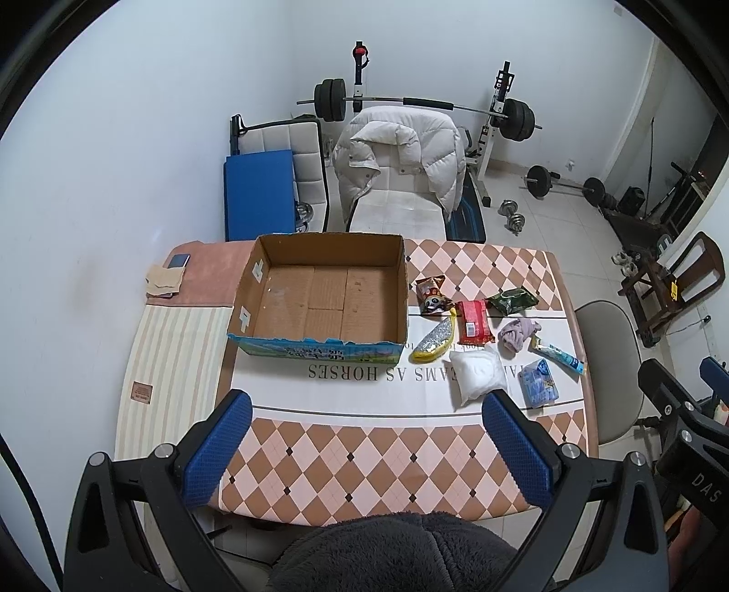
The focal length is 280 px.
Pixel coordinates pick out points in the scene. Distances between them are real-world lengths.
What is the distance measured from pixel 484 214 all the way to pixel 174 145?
74.67 inches

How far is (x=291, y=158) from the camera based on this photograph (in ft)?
3.340

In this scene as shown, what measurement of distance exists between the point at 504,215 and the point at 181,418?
7.115 feet

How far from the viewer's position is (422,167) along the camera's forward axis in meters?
1.145

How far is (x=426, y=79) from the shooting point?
4.933 feet

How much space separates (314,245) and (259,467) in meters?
0.494

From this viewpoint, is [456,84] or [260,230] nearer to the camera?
[260,230]

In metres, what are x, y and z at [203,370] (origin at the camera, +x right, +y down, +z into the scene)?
(-0.363, 0.144, 0.563)

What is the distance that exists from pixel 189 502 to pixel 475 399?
1.860 ft

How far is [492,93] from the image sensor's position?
1.501 meters

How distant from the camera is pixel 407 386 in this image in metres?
0.549

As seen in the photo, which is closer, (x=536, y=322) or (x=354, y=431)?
(x=354, y=431)

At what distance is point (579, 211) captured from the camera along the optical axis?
6.358ft

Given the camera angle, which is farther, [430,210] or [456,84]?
[456,84]

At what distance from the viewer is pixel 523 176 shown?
82.85 inches

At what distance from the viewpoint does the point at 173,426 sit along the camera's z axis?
1.614 ft

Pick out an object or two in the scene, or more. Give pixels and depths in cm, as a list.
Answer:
- blue tissue pack (539, 382): 49.3 cm
- white pouch (479, 375): 49.6 cm
- green packet (512, 300): 60.0 cm
- snack bag (433, 293): 61.0 cm
- red packet (474, 322): 58.3 cm
- barbell rack (423, 103): 144.9 cm

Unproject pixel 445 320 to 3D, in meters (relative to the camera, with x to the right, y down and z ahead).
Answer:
(0.176, 0.027, 0.581)
